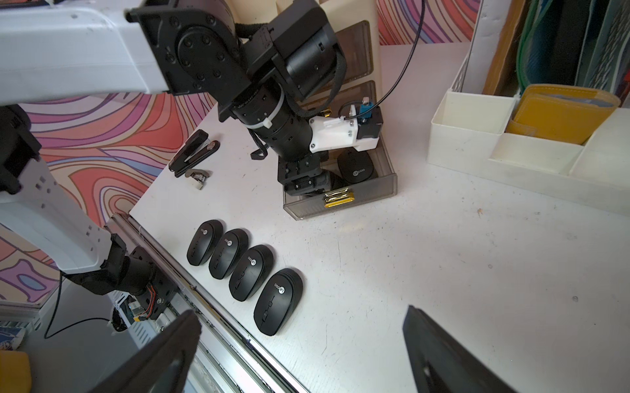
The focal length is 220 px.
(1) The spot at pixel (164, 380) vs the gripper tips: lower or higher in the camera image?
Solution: lower
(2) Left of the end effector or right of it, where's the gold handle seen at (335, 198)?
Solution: right
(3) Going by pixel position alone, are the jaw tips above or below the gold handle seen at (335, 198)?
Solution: below
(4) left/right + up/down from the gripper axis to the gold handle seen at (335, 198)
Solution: right by 5.0 cm, down by 8.3 cm
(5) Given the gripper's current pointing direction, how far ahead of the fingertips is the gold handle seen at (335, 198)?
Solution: approx. 27.1 cm
